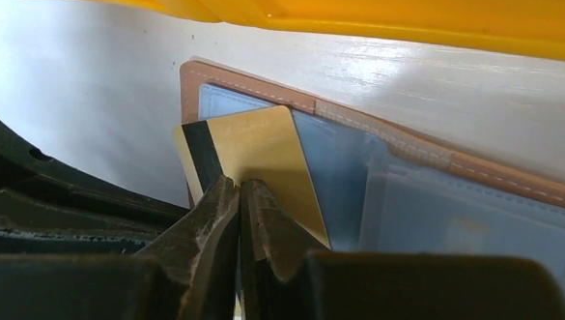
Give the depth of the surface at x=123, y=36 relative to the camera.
179mm
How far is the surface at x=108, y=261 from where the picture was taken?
35mm
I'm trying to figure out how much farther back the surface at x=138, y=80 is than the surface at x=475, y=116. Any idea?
76mm
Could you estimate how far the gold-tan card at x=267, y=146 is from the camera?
143mm
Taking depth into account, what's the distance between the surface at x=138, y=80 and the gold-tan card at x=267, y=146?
80mm
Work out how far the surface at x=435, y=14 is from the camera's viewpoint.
69mm
